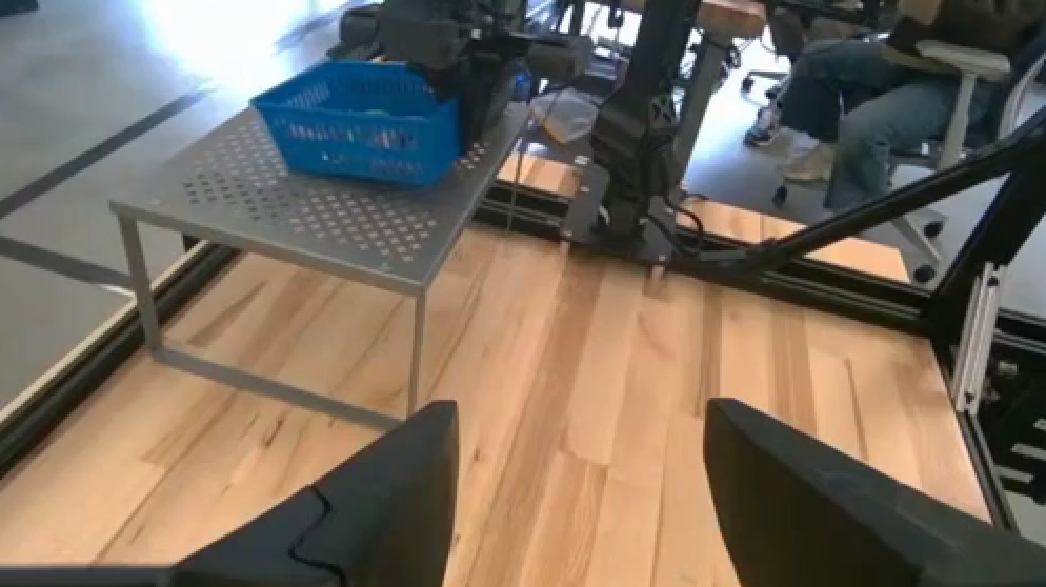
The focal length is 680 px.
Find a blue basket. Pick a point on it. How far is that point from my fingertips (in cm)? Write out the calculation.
Where the fingertips would meet: pixel (591, 428), depth ≈ 11.0 cm
Blue basket: pixel (356, 118), depth ≈ 48.6 cm
Ahead = object depth - fingertip depth = 48.6 - 11.0 = 37.6 cm
Right of the fingertips ≈ -13.3 cm
Down from the fingertips ≈ -15.5 cm
Distance = √(ahead² + right² + down²) = √(37.6² + (-13.3)² + (-15.5)²) = 42.8 cm
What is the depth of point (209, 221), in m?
0.461
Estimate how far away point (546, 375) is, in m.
0.614
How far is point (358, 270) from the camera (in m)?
0.448
